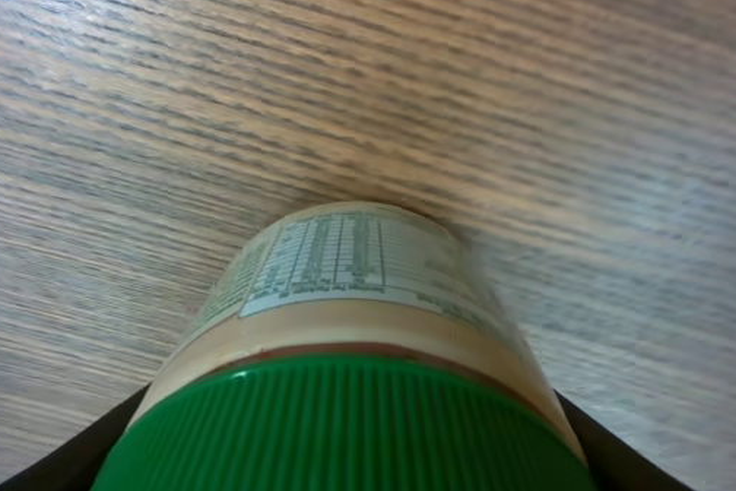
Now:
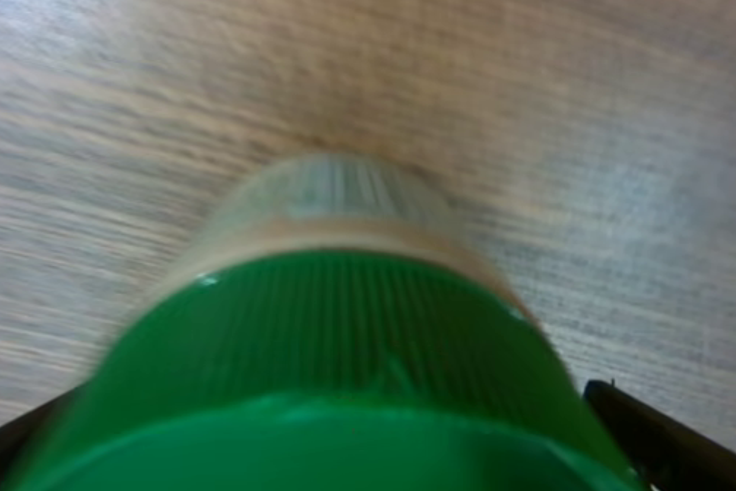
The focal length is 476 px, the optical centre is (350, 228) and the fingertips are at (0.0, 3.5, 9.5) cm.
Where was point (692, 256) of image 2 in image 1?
out of view
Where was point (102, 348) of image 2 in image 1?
[138, 354]
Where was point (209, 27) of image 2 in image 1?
[264, 26]
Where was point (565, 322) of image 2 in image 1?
[621, 343]
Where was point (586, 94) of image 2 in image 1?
[656, 103]
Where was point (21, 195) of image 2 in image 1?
[65, 195]
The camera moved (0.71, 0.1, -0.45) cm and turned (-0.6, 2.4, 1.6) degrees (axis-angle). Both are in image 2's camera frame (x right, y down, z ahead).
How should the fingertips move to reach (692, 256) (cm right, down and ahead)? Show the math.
Same point in image 1: out of view, so can't triangulate
Depth ~ 12.3 cm
Right of the camera ~ 9.0 cm
Down from the camera ~ 0.7 cm
From the fingertips = (right, down, depth) - fingertips = (9.0, 0.7, 12.3) - (0.0, 3.5, 9.5) = (9.0, -2.8, 2.8) cm
If I closed now, would that point be between the fingertips? no
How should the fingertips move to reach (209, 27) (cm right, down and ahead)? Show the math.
Same point in image 1: (264, 26)
Lens distortion: small
Corrected for the turn = (264, 26) rotated by (0.6, -2.4, -1.6) degrees = (237, 21)
Disparity in x = 237 - 209 = 28 px
Pixels from centre = 237 - 350 = -113 px
Depth = (focal length * move right - pixels from centre * move ahead) / disparity = (476 * 0.71 - (-113) * (-0.45)) / 28 = (337.96 - 50.85) / 28 = 287.11 / 28 = 10.3 cm
Right of the camera = (x - centre x) * depth / focal length = (209 - 350) * 10.3 / 476 = -3.1 cm
Down from the camera = (y - centre y) * depth / focal length = (27 - 228) * 10.3 / 476 = -4.3 cm
From the fingertips = (right, down, depth) - fingertips = (-3.1, -4.3, 10.3) - (0.0, 3.5, 9.5) = (-3.1, -7.8, 0.8) cm
If I closed now, would that point be between the fingertips? no
